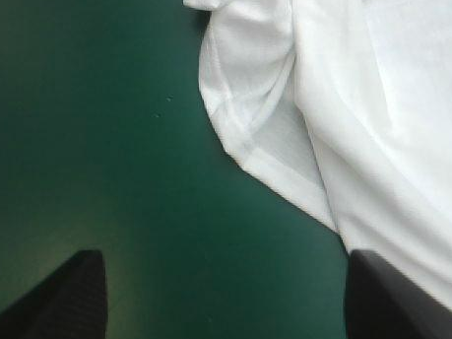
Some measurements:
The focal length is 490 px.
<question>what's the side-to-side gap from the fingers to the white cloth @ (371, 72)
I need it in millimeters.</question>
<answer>91 right</answer>
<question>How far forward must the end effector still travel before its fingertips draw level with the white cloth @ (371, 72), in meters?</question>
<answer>0.197</answer>
